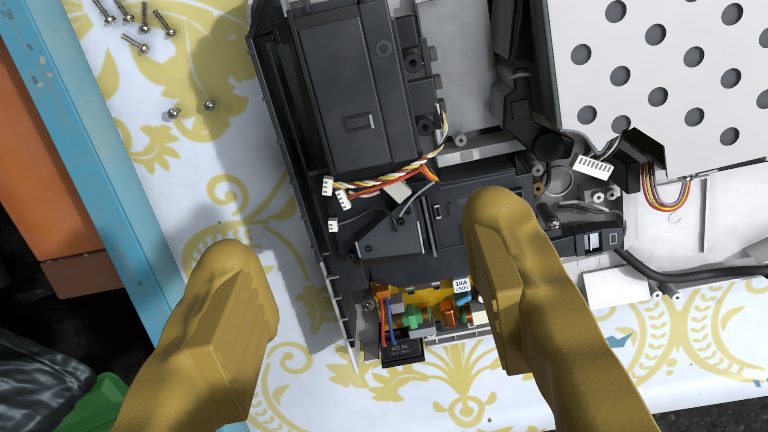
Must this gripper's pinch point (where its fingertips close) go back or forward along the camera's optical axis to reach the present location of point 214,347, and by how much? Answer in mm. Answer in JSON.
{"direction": "back", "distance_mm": 34}

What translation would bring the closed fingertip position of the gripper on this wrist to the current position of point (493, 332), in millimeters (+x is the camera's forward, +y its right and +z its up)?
(-24, 28, -12)

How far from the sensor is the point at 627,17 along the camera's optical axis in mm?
188

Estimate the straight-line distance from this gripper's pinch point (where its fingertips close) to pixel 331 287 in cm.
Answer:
14.5

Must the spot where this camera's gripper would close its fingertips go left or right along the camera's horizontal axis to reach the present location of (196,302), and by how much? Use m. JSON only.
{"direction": "left", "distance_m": 0.038}

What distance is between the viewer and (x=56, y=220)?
1.044 ft

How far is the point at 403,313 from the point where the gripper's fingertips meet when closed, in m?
0.164

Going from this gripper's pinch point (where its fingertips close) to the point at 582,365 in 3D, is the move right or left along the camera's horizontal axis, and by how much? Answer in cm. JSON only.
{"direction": "right", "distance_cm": 3.5}

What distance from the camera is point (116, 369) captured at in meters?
0.929

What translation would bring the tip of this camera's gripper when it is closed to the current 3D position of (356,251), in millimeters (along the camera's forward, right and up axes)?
(115, -9, -5)

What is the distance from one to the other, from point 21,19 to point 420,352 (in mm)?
268

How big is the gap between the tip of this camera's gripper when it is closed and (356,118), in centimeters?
8.3

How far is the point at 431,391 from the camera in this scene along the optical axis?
1.195 feet

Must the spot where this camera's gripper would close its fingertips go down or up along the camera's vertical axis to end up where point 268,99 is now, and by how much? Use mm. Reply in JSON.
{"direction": "up", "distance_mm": 62}

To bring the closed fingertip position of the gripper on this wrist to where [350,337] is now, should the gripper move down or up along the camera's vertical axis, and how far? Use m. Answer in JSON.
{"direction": "down", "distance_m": 0.055}

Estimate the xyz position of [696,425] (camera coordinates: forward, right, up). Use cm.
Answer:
(134.1, 82.0, -55.0)

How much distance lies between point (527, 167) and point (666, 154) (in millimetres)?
71

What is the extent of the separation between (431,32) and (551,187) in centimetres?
11.0

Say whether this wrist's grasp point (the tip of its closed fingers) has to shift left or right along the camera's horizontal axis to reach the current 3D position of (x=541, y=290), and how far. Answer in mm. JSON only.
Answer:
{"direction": "right", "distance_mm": 34}

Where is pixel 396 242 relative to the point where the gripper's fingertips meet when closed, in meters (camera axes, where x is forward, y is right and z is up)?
(0.104, 0.011, 0.000)
